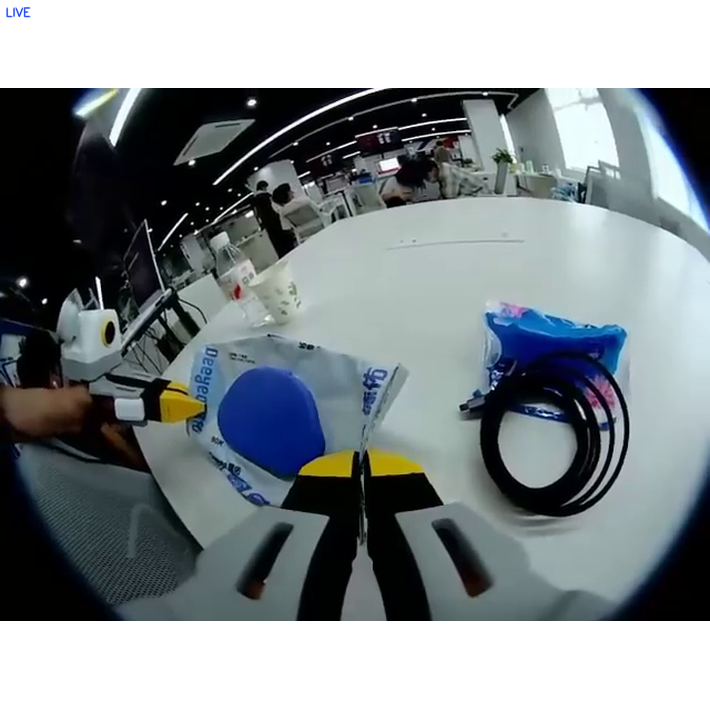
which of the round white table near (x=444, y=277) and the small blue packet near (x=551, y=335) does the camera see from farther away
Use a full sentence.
In this photo, of the round white table near (x=444, y=277) and the small blue packet near (x=551, y=335), the more distant one is the round white table.
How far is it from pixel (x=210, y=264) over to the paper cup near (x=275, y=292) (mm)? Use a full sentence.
The direct distance between pixel (x=210, y=264) and the paper cup near (x=275, y=292) works out to 6033 millimetres.
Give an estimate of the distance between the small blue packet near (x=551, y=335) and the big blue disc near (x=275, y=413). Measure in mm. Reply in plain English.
Straight-line distance, the small blue packet near (x=551, y=335) to the big blue disc near (x=275, y=413): 214 millimetres.
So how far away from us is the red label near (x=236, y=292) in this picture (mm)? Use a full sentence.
As far as I can tell, the red label near (x=236, y=292) is 342 millimetres from the camera.
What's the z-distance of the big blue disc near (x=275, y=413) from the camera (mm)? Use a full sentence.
The z-distance from the camera to the big blue disc near (x=275, y=413) is 153 millimetres.
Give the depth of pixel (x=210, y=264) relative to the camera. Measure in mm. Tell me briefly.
The picture puts pixel (x=210, y=264) at a depth of 4708 millimetres.
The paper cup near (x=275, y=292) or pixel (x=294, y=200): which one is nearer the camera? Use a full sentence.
Of the paper cup near (x=275, y=292) and pixel (x=294, y=200), the camera is closer to the paper cup near (x=275, y=292).
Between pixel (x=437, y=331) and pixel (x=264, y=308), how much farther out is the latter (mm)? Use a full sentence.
The additional distance from the camera to pixel (x=264, y=308), beyond pixel (x=437, y=331), is 146 millimetres.
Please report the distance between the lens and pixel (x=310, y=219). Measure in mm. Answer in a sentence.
The distance between the camera and pixel (x=310, y=219) comes out to 2494 millimetres.
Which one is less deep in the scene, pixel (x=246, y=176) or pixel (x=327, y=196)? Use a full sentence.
For pixel (x=246, y=176) versus pixel (x=327, y=196), closer to the camera is pixel (x=327, y=196).
